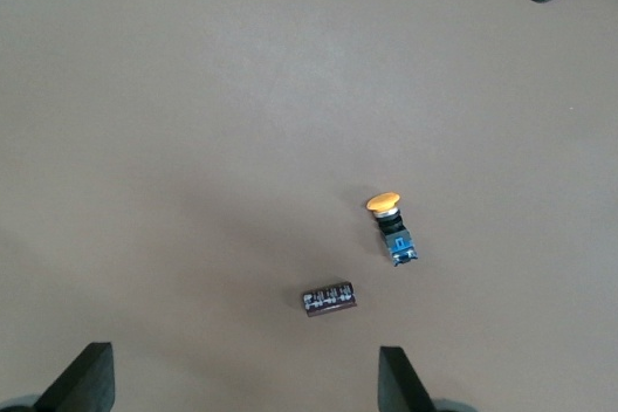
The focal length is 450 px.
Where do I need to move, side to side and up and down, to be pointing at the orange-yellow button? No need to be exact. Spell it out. Right thirteen centimetres, up one centimetre.
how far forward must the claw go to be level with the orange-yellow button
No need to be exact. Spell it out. Thirty-five centimetres.
